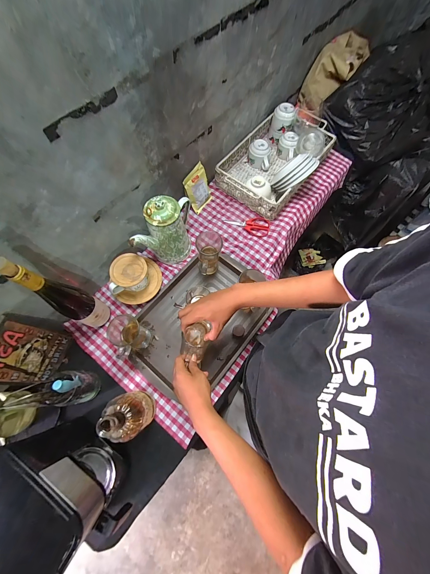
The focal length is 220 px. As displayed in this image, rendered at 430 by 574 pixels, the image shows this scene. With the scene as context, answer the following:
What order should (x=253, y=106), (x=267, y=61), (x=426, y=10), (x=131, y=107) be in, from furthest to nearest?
(x=426, y=10) → (x=253, y=106) → (x=267, y=61) → (x=131, y=107)

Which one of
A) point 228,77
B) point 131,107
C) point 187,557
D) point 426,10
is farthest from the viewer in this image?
point 426,10

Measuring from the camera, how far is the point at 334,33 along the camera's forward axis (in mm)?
912

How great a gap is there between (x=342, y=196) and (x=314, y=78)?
1.566ft

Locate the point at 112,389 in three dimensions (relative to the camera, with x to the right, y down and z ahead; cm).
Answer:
(-28.2, 28.0, 61.8)

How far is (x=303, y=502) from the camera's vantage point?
0.715ft

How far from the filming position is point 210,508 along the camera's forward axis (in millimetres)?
1054

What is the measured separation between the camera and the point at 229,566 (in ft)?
3.173

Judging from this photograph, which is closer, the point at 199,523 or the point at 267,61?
the point at 267,61

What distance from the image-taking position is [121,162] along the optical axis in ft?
1.578

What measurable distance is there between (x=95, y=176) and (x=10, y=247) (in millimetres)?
206

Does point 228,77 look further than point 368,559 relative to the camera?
Yes

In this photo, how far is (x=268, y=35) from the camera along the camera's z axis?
1.962ft

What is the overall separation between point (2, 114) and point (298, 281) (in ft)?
1.701

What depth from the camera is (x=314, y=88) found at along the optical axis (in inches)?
35.77

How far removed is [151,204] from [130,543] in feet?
4.624

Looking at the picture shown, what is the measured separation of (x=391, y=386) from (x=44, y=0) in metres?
0.548

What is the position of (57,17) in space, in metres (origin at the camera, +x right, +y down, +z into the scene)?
(-0.197, -0.336, 0.278)

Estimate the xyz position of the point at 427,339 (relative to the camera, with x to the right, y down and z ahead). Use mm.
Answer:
(163, 40, 171)

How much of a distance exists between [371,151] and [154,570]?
192.0cm

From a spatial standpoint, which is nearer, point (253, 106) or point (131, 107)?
point (131, 107)

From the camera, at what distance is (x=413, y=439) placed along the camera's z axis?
15.0 centimetres

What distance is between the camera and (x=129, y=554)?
3.197 feet
